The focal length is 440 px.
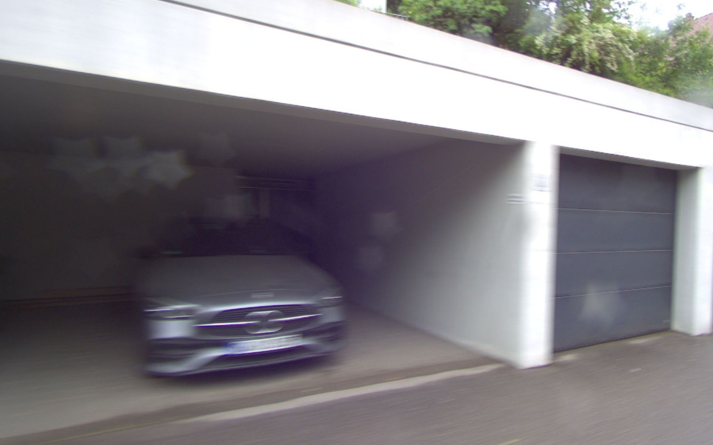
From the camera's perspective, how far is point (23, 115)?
4994 mm

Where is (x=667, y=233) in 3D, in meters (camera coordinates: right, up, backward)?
(4.49, -0.15, -6.04)

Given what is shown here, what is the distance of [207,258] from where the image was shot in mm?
4383

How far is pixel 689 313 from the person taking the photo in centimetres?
583

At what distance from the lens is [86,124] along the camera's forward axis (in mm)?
5296

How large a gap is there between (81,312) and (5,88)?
12.1 ft

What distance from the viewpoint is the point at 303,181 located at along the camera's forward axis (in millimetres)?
10487

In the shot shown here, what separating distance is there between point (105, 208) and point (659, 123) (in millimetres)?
8339

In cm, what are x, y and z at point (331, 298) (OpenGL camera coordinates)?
(-23, -71, -427)

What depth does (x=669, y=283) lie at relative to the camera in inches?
237

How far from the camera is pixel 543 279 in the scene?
4.39 meters

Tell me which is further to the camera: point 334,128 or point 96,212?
point 96,212

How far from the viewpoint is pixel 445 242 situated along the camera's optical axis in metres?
5.41

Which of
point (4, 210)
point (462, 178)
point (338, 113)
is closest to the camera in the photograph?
point (338, 113)

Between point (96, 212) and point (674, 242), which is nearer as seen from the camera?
point (674, 242)

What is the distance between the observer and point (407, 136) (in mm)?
5704

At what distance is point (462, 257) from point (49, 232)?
21.2 feet

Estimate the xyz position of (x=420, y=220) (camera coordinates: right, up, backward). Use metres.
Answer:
(0.88, 0.03, -5.97)

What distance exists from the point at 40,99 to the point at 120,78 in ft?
6.52

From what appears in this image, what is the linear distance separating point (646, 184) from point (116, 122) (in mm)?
6727

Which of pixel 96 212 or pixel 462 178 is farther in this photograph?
pixel 96 212

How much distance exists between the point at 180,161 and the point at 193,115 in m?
3.66

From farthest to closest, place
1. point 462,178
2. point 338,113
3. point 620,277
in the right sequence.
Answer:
point 620,277
point 462,178
point 338,113
